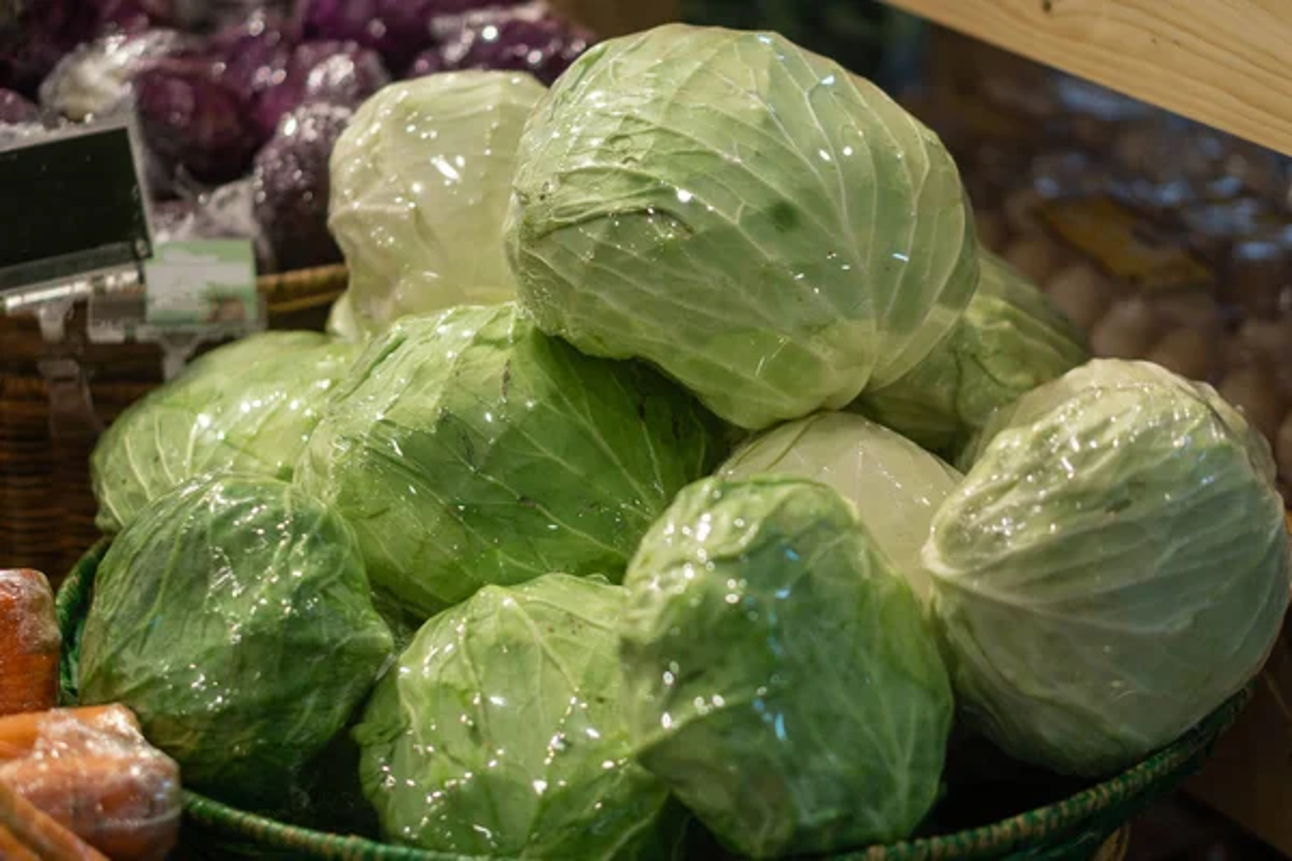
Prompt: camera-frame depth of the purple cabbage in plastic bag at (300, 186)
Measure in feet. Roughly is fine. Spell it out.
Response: five feet

